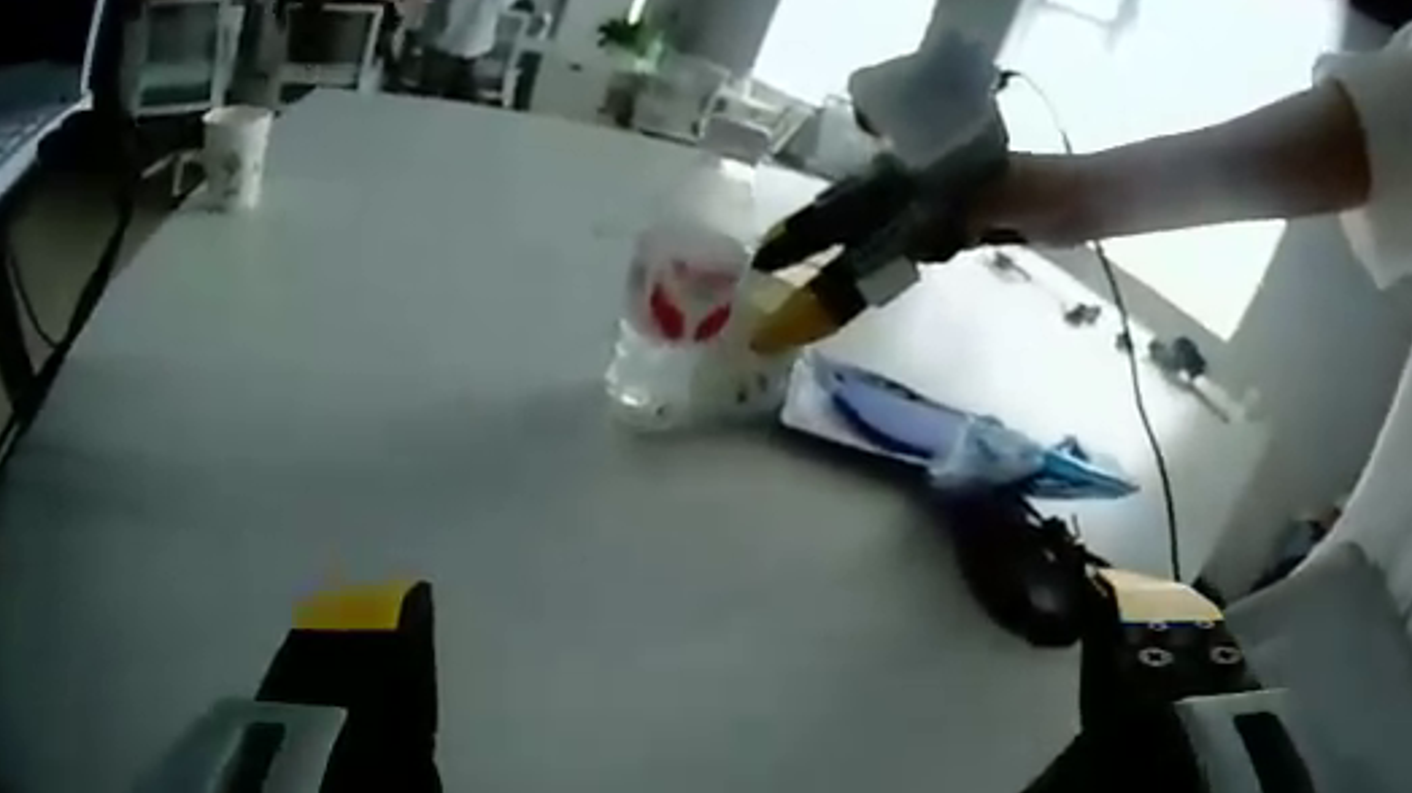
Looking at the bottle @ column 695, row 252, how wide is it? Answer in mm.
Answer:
59 mm wide.
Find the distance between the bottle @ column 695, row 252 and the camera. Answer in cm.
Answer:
The camera is 27.4 cm from the bottle @ column 695, row 252.
